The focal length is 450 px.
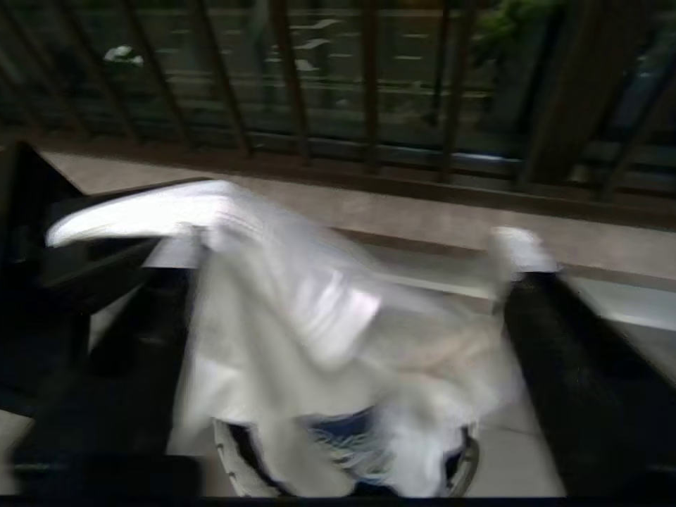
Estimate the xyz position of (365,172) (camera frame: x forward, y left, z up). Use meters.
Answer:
(0.861, -0.049, 0.152)

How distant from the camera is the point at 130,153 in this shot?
3.174 feet

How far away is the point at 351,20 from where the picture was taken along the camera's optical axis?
632 millimetres

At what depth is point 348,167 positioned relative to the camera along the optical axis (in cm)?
87.2

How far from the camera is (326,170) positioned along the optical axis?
0.874m

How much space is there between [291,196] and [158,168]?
0.320 meters

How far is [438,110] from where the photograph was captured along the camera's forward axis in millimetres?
749

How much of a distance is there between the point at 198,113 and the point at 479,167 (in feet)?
1.758

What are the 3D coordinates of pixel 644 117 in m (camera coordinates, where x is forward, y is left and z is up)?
(0.633, -0.410, 0.182)

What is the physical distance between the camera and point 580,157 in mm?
779

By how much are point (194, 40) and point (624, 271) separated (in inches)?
31.01

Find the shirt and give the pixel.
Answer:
(308, 316)

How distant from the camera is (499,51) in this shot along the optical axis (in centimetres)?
64.5

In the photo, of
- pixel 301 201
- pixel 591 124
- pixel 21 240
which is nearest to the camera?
pixel 21 240

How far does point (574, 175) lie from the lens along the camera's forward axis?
0.811 metres

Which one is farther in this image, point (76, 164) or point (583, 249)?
point (76, 164)

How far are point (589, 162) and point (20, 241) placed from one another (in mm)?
863

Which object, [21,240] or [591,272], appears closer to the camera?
[21,240]
